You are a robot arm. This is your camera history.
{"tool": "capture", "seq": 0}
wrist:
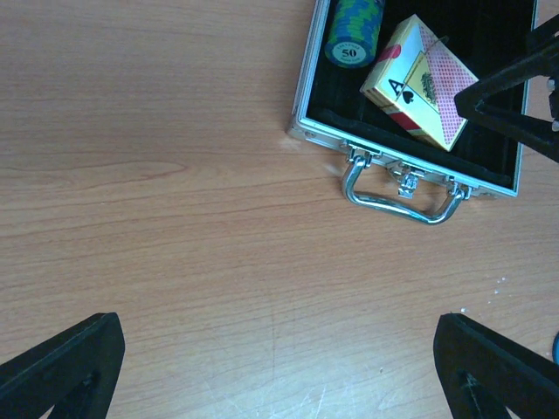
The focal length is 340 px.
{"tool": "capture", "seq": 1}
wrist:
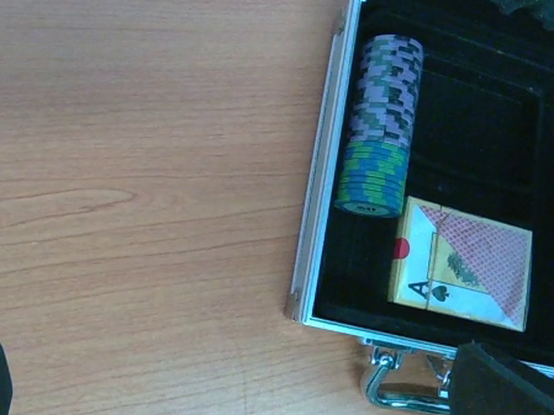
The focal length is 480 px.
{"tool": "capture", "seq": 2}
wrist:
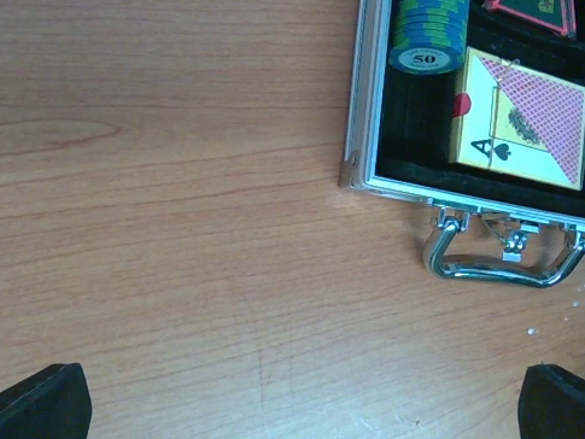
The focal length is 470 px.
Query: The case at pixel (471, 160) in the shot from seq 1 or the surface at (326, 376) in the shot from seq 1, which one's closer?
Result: surface at (326, 376) in the shot from seq 1
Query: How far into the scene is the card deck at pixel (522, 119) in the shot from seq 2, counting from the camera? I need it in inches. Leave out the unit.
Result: 10.3
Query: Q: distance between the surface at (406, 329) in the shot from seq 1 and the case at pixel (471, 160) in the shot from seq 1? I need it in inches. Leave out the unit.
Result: 5.2
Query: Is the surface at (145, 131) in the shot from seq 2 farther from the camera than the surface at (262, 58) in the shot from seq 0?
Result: No.
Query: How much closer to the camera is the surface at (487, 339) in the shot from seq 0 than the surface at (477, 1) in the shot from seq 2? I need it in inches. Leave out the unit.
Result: 7.7
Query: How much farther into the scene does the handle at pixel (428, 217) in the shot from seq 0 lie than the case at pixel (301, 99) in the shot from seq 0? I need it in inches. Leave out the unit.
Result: 1.7
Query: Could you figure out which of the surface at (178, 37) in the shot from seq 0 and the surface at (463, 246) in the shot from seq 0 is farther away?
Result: surface at (463, 246) in the shot from seq 0
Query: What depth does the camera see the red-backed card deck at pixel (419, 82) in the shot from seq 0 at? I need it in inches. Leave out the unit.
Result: 10.4
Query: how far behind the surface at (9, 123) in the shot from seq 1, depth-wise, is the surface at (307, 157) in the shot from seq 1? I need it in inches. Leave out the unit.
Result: 2.2
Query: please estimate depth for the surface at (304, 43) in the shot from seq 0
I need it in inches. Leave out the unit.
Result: 11.2
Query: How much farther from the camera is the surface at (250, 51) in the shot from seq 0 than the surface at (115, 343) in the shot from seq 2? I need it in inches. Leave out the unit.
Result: 2.3
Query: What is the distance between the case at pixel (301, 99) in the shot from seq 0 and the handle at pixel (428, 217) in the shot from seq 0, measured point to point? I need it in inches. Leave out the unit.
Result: 5.8
